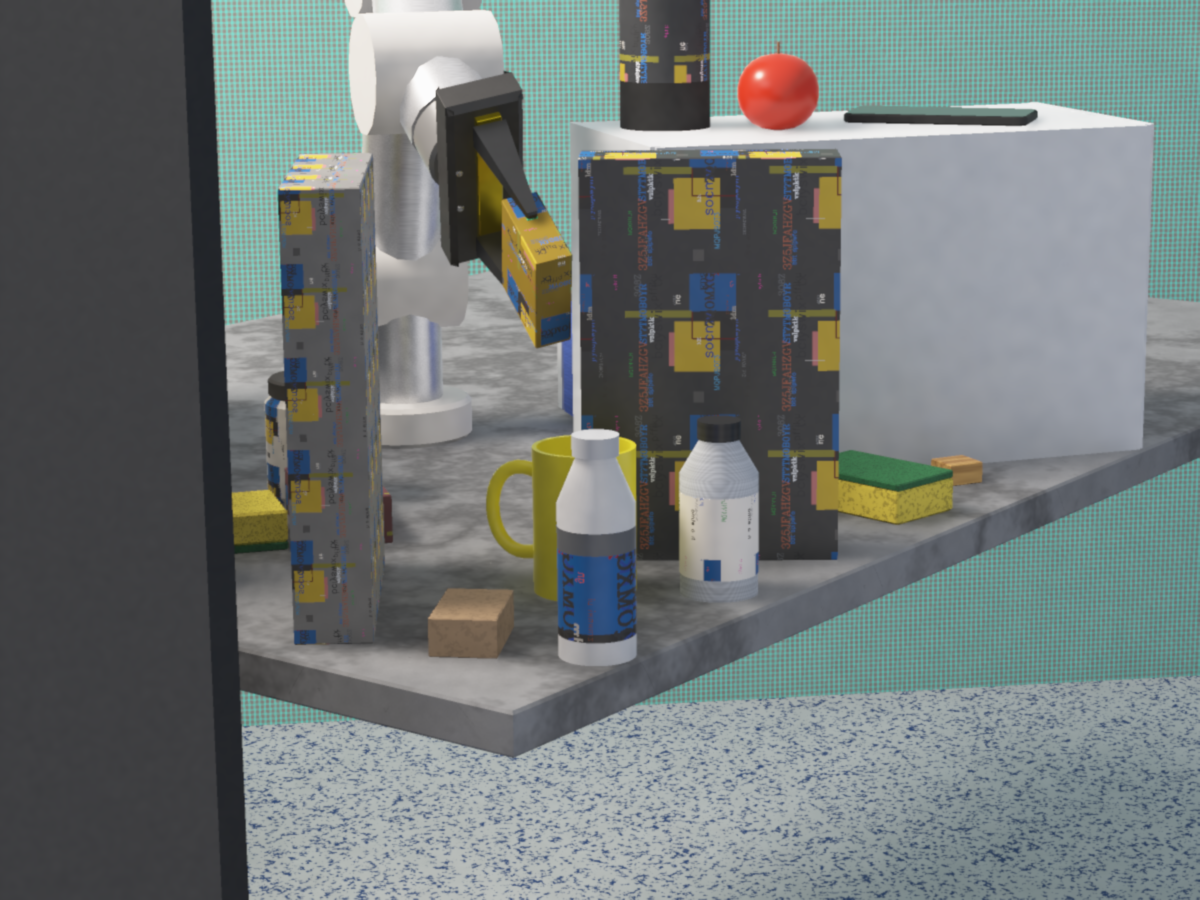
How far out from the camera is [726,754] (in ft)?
13.68

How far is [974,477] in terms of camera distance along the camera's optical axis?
2.14m

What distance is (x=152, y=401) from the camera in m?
1.34

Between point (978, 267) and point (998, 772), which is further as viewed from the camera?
point (998, 772)

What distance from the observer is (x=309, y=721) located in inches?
170.99

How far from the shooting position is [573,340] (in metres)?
2.30

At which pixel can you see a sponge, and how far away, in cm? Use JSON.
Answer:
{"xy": [891, 488], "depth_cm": 200.5}

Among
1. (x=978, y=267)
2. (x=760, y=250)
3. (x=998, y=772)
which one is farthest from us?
(x=998, y=772)

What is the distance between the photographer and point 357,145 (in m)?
4.15

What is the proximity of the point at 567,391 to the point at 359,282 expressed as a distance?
0.72 m

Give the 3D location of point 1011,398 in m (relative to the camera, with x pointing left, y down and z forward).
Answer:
(-0.345, -0.043, 2.206)

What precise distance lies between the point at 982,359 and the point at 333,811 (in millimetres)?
1988

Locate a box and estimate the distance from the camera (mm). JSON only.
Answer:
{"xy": [716, 327], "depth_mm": 1876}

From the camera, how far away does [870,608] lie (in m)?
4.43

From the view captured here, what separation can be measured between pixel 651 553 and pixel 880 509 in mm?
207

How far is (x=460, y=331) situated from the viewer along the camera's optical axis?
284.7 cm

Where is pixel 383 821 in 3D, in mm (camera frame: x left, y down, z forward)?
(321, 550, 3896)

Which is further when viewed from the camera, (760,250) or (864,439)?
(864,439)

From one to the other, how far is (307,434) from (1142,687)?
303.6cm
